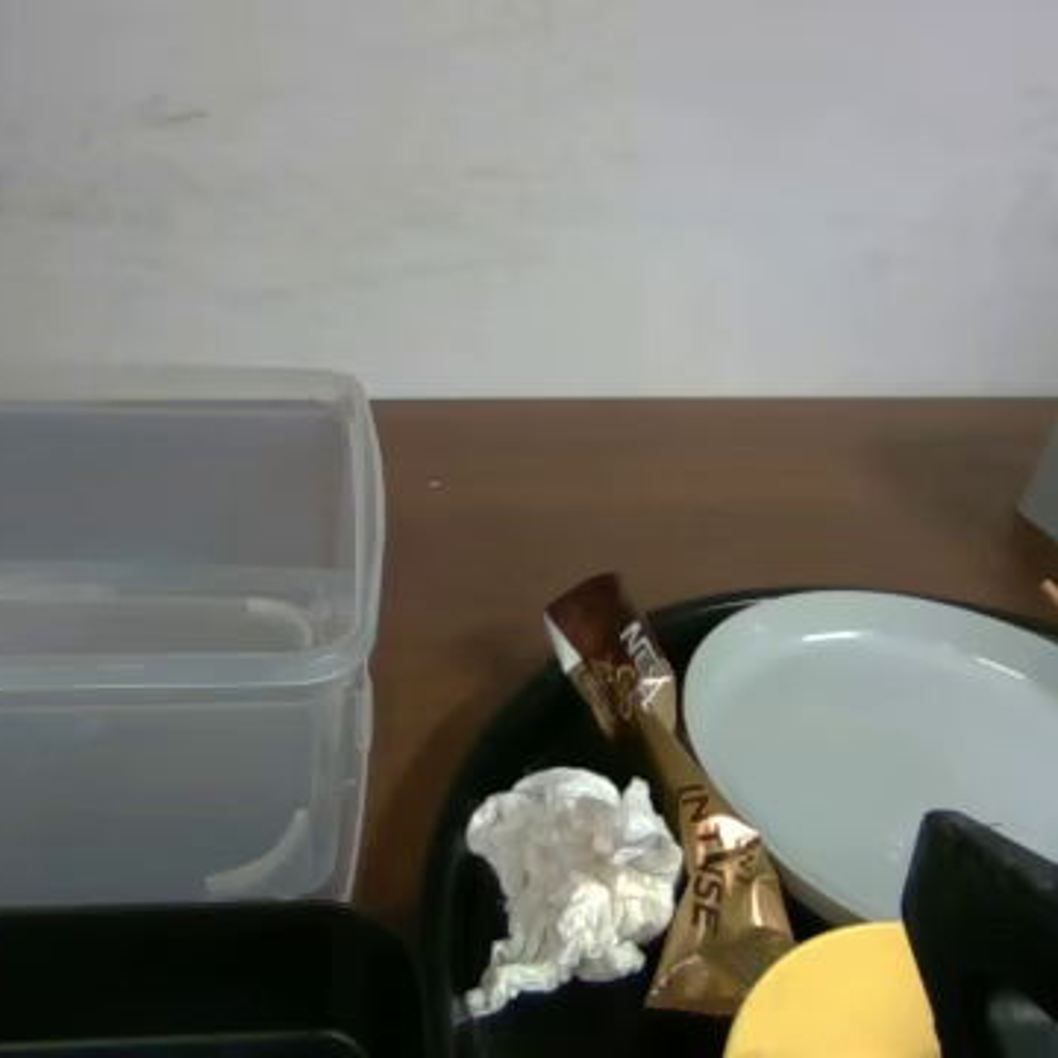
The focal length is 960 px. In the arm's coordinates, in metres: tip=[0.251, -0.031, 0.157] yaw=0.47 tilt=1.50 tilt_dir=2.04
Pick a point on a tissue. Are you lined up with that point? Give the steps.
Tissue: at (571, 865)
Where the gripper would land if it went straight down: below the picture
Offset right in the picture ≈ 0.044 m
Offset up in the picture ≈ 0.126 m
Picture right, in the arm's axes = (cos(yaw), sin(yaw)) = (cos(0.47), sin(0.47)) = (0.892, 0.453)
Picture up, in the arm's axes = (-sin(yaw), cos(yaw)) = (-0.453, 0.892)
Move = offset right × picture right + offset up × picture up = 0.044 × (0.892, 0.453) + 0.126 × (-0.453, 0.892) = (-0.018, 0.132) m
Goal = tip + move = (0.251, -0.031) + (-0.018, 0.132) = (0.233, 0.101) m
Length of the move = √((-0.018)² + 0.132²) = 0.133 m
Lined up (within 0.02 m)? 0.133 ≥ 0.02, so no
